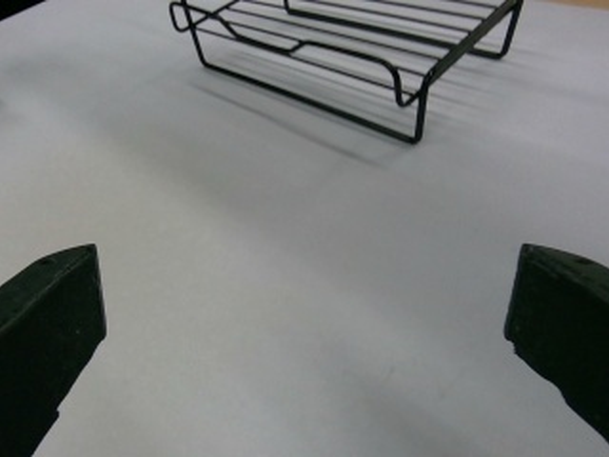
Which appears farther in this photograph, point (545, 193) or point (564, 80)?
point (564, 80)

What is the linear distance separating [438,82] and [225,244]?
18.2 cm

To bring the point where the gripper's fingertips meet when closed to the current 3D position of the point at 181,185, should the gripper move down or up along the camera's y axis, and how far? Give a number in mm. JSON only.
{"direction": "up", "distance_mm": 34}

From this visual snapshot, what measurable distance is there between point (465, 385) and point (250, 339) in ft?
0.28

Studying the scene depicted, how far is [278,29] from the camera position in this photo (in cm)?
36.6

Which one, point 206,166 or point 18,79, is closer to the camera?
point 206,166

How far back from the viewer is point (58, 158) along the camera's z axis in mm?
276

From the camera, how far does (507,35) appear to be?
0.936 feet

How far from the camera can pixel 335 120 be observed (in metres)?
0.27

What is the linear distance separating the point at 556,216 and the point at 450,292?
0.07 m

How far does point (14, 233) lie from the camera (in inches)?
9.13

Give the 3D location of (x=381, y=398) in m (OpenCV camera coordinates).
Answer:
(0.028, 0.063, 0.155)

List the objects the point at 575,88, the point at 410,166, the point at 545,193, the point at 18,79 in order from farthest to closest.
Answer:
the point at 18,79
the point at 575,88
the point at 410,166
the point at 545,193

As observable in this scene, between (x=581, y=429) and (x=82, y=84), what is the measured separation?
15.74 inches

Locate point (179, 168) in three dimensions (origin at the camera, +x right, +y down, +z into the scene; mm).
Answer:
(-79, -38, 254)

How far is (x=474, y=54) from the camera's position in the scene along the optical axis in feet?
0.99

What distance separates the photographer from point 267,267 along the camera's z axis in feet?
0.65

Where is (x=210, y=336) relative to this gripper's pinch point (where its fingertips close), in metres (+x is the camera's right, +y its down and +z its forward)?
(-0.039, 0.039, 0.065)

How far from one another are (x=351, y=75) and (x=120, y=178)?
175mm

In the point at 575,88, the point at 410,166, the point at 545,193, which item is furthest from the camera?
the point at 575,88

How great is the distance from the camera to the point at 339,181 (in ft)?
0.76

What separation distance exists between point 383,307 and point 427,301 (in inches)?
0.72

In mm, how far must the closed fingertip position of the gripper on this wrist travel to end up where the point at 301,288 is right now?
79

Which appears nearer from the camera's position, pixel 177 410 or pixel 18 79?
pixel 177 410

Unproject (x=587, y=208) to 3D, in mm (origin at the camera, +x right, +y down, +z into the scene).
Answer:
(130, -9, 204)

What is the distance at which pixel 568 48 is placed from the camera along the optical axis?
292mm

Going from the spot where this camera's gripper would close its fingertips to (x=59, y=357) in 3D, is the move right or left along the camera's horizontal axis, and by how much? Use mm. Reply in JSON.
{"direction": "left", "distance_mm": 41}
